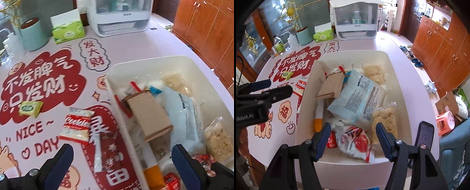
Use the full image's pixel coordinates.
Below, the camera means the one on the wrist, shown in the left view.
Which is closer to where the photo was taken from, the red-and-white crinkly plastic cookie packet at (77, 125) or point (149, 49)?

Looks like the red-and-white crinkly plastic cookie packet at (77, 125).

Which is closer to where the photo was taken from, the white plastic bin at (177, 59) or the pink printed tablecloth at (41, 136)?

Looks like the pink printed tablecloth.

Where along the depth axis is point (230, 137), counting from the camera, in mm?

Depth: 197 millimetres.

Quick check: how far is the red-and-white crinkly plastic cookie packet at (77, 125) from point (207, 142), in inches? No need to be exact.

Looks like 11 inches.

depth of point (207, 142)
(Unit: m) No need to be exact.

The depth is 0.22 metres.

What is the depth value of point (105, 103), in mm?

It's about 324 millimetres away.

